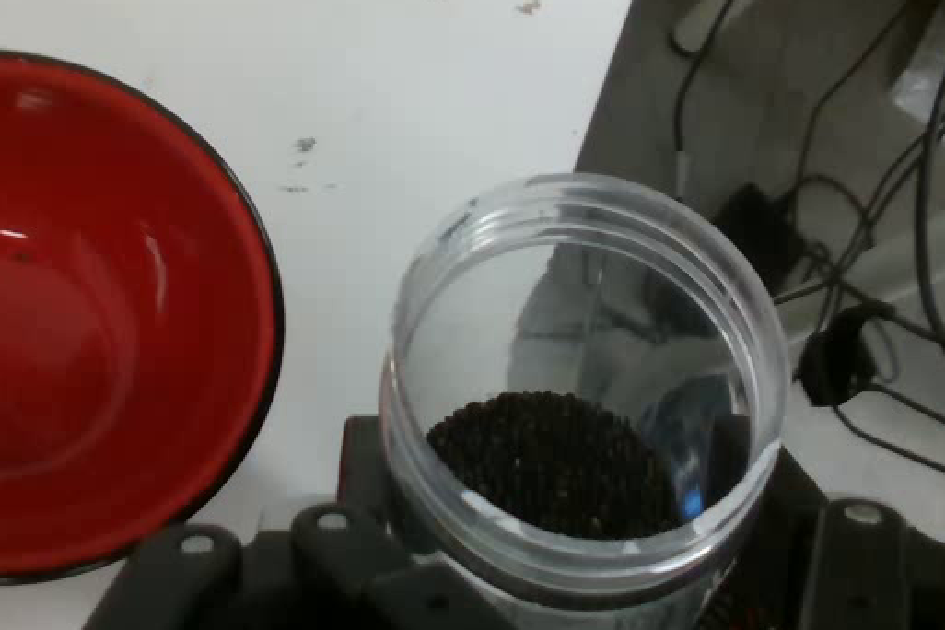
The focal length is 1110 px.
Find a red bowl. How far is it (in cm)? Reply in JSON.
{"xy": [34, 291], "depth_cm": 36.4}
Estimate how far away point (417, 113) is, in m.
0.451
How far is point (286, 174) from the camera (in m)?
0.421
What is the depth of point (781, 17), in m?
1.332
